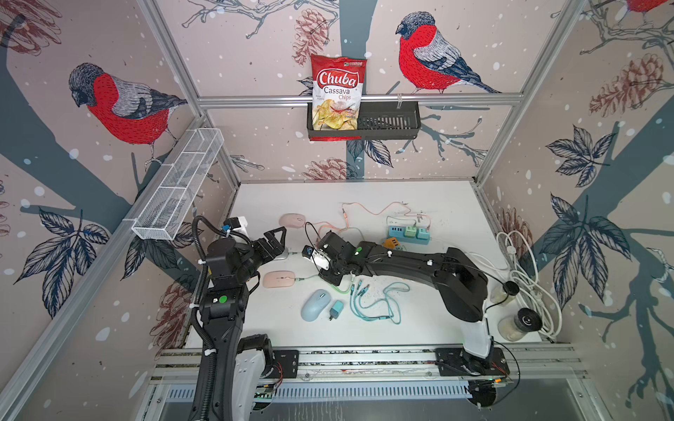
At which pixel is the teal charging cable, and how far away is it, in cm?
(380, 310), 85.1 cm
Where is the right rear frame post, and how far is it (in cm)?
(490, 155), 114.3 cm
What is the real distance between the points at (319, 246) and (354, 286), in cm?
29.3
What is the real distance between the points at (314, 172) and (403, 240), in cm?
54.4
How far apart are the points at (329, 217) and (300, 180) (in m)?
0.300
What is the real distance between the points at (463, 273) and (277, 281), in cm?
61.7
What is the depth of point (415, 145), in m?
1.146
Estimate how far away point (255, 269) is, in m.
0.625
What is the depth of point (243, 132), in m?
1.076
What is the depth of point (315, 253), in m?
0.769
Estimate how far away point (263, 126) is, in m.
1.059
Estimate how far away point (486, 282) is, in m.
0.526
